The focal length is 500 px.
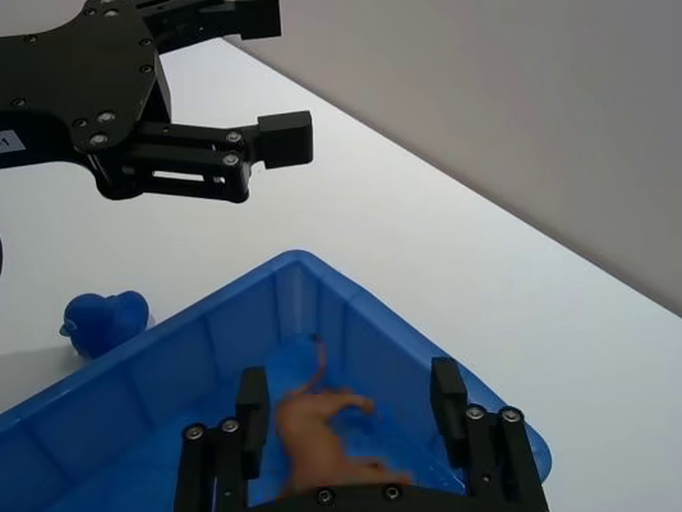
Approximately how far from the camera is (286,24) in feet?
2.00

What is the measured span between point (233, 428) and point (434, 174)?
0.40 meters

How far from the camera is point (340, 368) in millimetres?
323

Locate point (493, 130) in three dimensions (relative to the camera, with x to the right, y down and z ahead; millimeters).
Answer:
(136, -112, 448)

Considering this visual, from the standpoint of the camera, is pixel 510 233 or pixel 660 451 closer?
pixel 660 451

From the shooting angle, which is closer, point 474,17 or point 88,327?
point 88,327

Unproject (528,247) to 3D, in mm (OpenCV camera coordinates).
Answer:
(158, -8, 427)

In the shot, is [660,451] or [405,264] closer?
[660,451]

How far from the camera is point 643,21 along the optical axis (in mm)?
320

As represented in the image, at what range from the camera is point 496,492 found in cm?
12.5

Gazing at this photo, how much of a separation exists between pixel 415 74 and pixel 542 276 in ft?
0.75

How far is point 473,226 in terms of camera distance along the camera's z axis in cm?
44.4

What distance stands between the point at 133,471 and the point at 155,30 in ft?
0.74

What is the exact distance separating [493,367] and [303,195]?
228 millimetres

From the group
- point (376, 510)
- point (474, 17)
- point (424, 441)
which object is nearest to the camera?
point (376, 510)

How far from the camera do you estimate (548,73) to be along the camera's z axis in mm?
385

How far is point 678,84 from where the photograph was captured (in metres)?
0.32

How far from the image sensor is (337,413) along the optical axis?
0.30 metres

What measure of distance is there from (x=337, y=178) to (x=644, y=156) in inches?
10.10

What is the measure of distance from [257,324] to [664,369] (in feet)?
0.91

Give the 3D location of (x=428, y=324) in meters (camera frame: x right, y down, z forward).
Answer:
(0.064, 0.050, 0.368)

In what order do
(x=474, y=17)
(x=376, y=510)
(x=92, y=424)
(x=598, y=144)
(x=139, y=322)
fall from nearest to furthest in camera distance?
1. (x=376, y=510)
2. (x=92, y=424)
3. (x=139, y=322)
4. (x=598, y=144)
5. (x=474, y=17)

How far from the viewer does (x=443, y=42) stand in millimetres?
449
